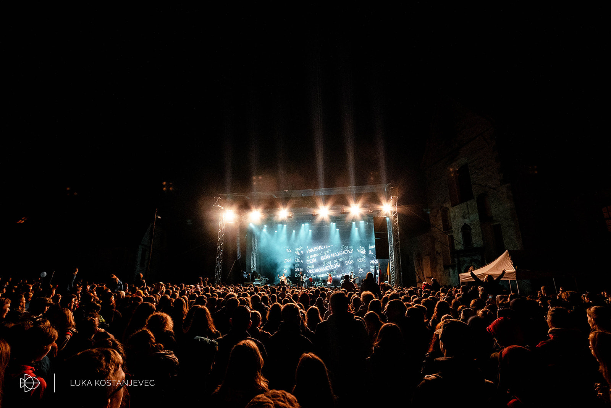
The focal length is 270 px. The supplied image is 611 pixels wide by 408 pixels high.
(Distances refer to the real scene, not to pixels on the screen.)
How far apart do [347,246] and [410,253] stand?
7267 mm

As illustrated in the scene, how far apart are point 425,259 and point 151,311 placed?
25669mm

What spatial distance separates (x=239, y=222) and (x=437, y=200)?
1887cm

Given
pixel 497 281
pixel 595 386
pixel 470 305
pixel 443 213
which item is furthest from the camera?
pixel 443 213

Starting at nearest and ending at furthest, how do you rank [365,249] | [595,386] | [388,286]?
[595,386] < [388,286] < [365,249]

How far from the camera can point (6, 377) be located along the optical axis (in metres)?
1.95

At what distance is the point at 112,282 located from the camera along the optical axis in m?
10.6

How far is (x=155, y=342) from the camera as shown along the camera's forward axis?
3.05 m

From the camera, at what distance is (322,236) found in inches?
1309

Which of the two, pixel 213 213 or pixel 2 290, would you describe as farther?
pixel 213 213

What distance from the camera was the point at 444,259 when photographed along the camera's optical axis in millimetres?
23109

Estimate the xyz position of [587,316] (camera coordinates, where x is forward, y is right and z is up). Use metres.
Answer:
(4.91, 5.13, -2.04)

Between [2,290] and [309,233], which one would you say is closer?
[2,290]

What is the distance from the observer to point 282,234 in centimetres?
3319

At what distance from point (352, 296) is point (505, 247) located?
1565 centimetres

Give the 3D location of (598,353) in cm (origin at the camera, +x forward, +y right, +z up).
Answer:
(240, 261, -133)

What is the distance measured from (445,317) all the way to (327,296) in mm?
6184

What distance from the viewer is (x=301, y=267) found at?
32281mm

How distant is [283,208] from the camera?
20.9 metres

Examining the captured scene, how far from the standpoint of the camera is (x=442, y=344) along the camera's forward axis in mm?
2441

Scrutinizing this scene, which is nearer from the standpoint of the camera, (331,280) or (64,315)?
(64,315)

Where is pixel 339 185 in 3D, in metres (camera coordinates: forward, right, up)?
(21.56, 2.74, 1.50)

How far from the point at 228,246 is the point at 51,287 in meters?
16.0
